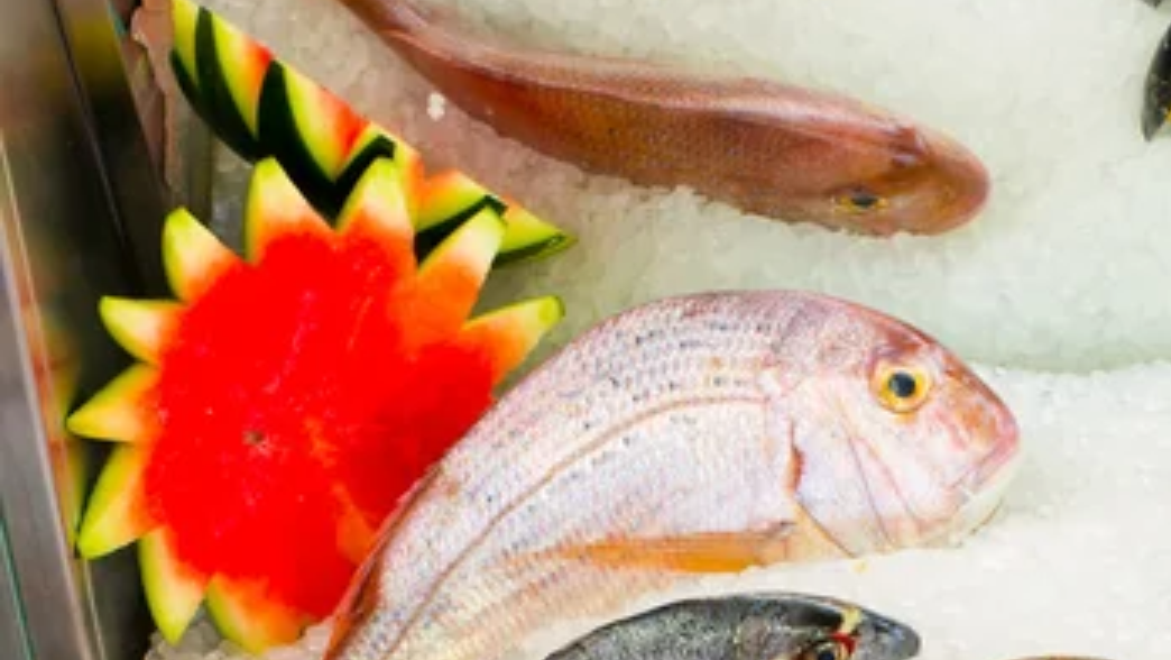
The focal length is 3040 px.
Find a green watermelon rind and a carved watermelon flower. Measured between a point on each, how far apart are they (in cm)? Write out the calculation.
Green watermelon rind: at (307, 136), depth ≈ 126.5 cm
Carved watermelon flower: at (291, 399), depth ≈ 124.4 cm
Gap across the image ≈ 11.2 cm
Depth gap = 126.5 - 124.4 = 2.1 cm
Straight-line distance = sqrt(gap across the image^2 + depth gap^2) = sqrt(11.2^2 + 2.1^2) = 11.4 cm
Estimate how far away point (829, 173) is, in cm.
132.1
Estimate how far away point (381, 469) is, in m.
1.265
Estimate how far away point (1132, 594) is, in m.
1.193
